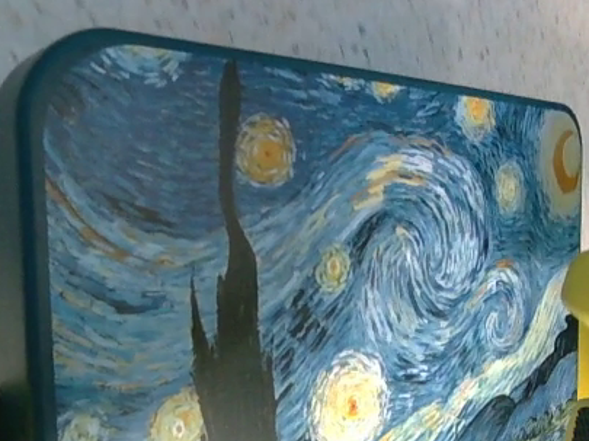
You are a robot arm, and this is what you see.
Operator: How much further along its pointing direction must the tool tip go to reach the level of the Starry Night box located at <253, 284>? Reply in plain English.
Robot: Ignoring sideways offset, the Starry Night box located at <253, 284> is ahead of the fingertips along the approach axis by 15mm.
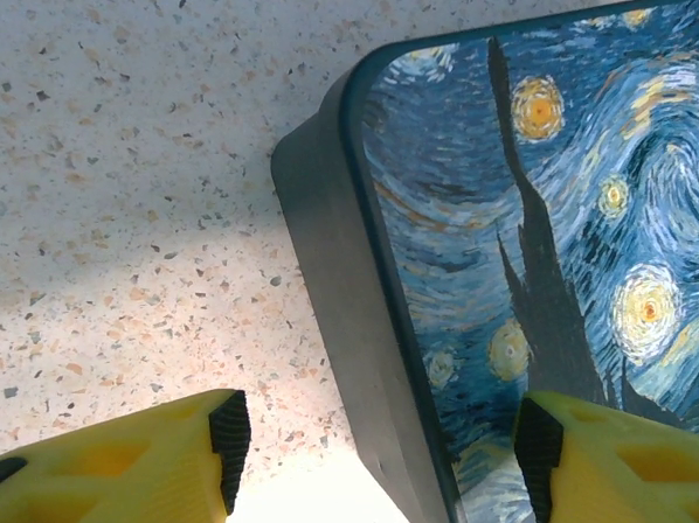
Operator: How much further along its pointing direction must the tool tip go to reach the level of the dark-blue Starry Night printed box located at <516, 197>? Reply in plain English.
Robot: Ignoring sideways offset, the dark-blue Starry Night printed box located at <516, 197> is ahead of the fingertips along the approach axis by 14mm.
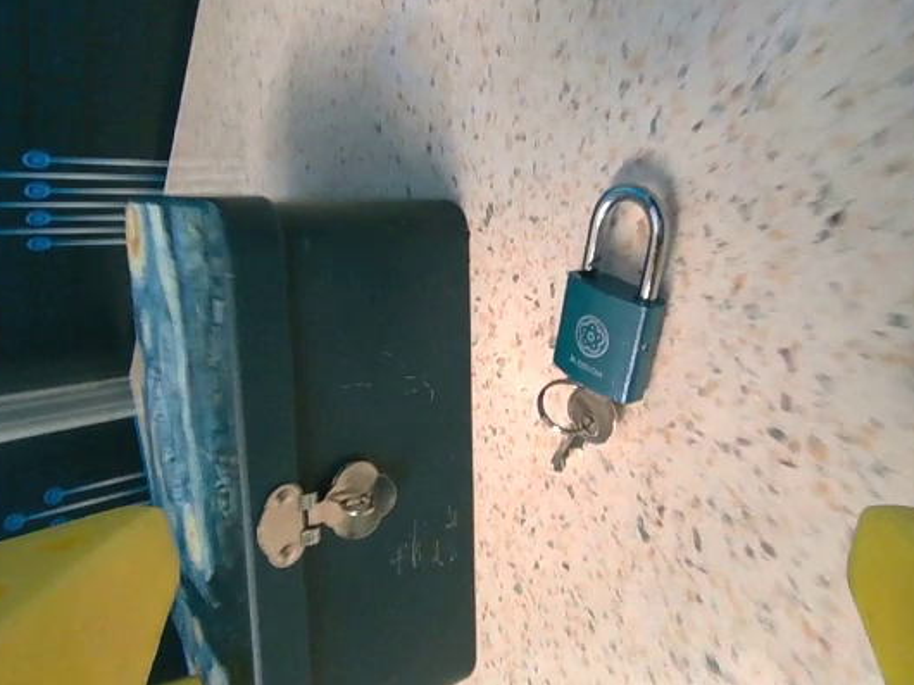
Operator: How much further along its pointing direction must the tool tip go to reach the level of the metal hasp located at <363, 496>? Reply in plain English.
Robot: Ignoring sideways offset, the metal hasp located at <363, 496> is ahead of the fingertips along the approach axis by 78mm.
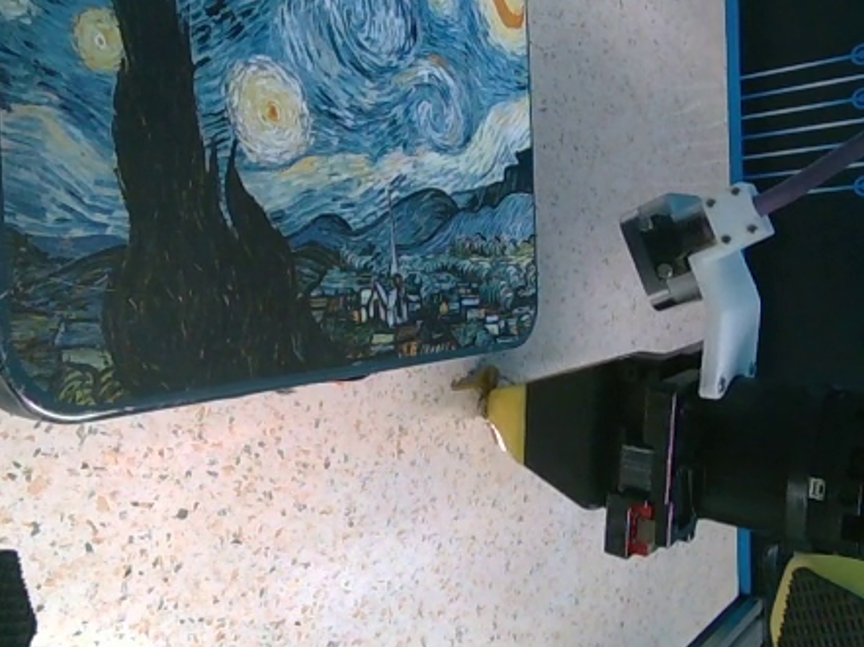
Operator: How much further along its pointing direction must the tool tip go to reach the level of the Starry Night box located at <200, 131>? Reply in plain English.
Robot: Ignoring sideways offset, the Starry Night box located at <200, 131> is ahead of the fingertips along the approach axis by 85mm.
